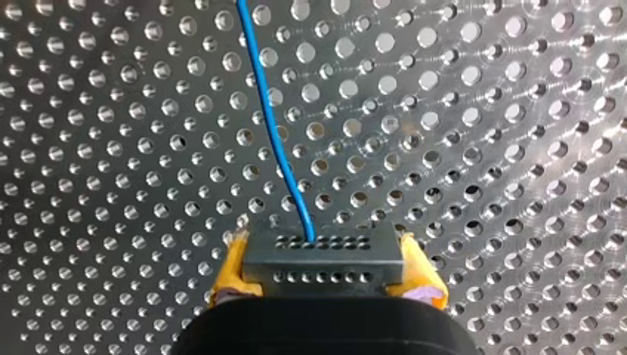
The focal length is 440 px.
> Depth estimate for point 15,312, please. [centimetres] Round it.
Approximately 32 centimetres
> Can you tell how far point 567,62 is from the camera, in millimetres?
Approximately 210 millimetres
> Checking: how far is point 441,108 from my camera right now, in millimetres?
Approximately 225 millimetres
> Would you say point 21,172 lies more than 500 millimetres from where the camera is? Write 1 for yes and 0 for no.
0
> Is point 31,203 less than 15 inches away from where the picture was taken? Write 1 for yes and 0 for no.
1
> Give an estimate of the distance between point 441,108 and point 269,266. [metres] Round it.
Approximately 0.15 metres
